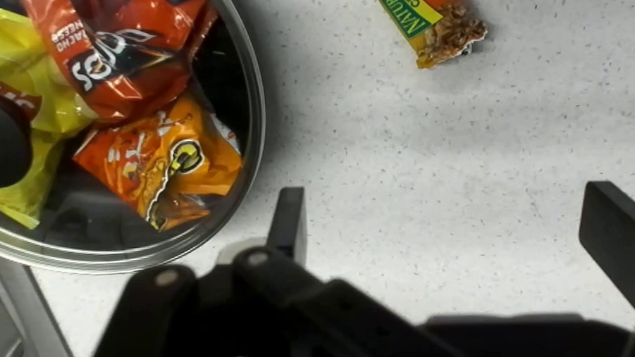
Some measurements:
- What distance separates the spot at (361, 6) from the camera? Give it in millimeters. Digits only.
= 329
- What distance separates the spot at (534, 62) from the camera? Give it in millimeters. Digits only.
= 332
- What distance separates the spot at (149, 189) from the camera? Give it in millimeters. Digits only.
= 336
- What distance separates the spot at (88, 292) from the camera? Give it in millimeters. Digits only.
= 501
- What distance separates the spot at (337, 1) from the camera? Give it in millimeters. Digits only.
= 329
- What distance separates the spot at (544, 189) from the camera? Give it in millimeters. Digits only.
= 382
